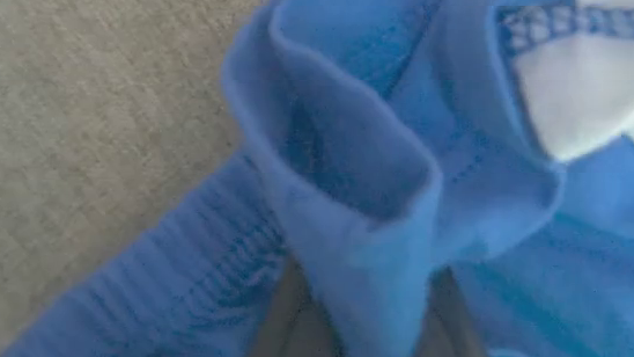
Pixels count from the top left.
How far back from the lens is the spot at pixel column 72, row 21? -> around 103 millimetres
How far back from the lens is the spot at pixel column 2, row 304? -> around 107 millimetres
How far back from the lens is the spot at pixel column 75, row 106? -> around 105 millimetres
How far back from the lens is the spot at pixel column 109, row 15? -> around 104 millimetres
